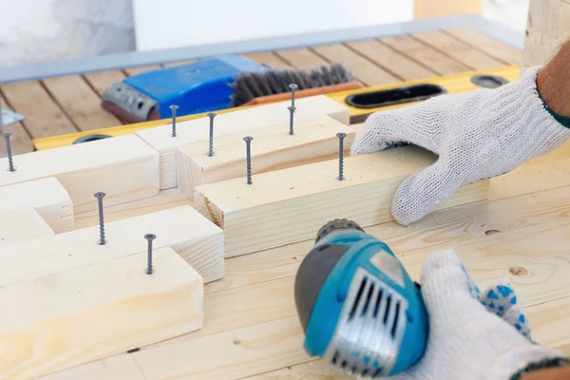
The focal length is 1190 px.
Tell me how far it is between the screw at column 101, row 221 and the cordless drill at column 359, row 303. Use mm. Approximately 316 millimeters.
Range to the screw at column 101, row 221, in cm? Close to 125.3 centimeters.
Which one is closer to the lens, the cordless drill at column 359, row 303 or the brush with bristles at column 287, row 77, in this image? Going with the cordless drill.
